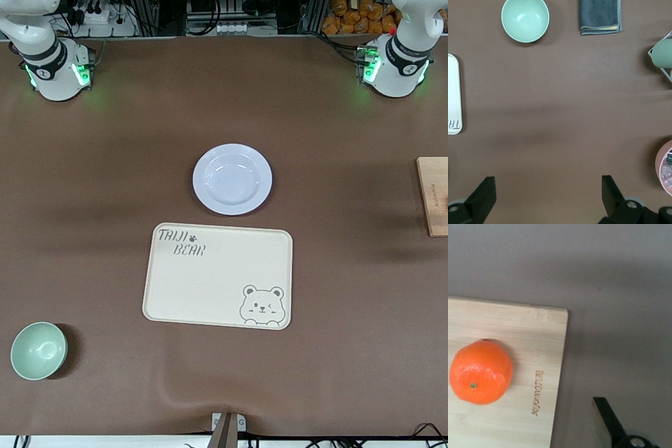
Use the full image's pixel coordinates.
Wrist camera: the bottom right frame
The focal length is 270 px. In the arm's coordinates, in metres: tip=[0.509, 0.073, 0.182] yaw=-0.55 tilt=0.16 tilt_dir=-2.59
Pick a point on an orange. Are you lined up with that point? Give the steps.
Orange: at (480, 373)
Spot straight below the gripper: (531, 326)
Error right in the picture ≈ -0.055 m
Error up in the picture ≈ -0.039 m
Picture right, in the arm's axes = (cos(yaw), sin(yaw)) = (cos(-0.55), sin(-0.55)) = (0.853, -0.523)
Picture up, in the arm's axes = (-sin(yaw), cos(yaw)) = (0.523, 0.853)
Move = error right · picture right + error up · picture up = -0.055 · (0.853, -0.523) + (-0.039) · (0.523, 0.853) = (-0.067, -0.005) m
Target = tip + move = (0.509, 0.073) + (-0.067, -0.005) = (0.442, 0.068) m
Distance to move = √((-0.067)² + (-0.005)²) = 0.067 m
Lined up (within 0.02 m)? 0.067 ≥ 0.02, so no
